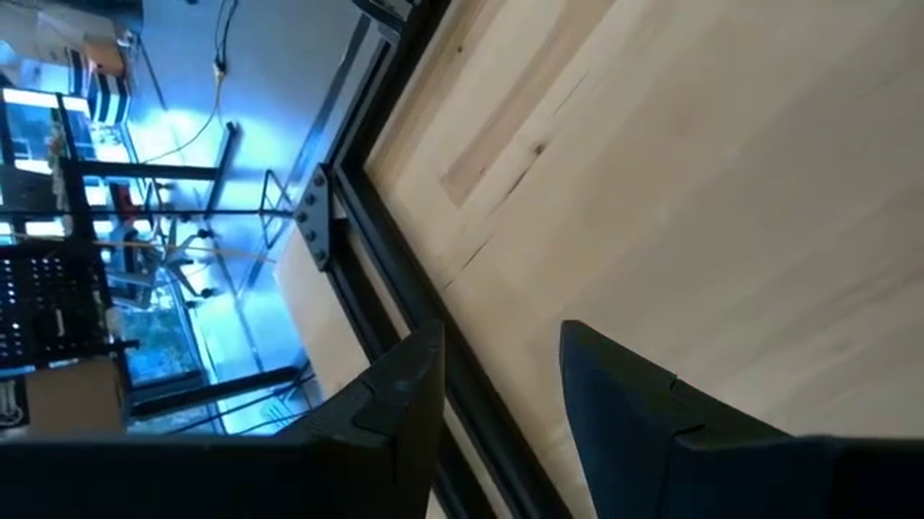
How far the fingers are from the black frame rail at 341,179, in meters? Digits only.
0.269
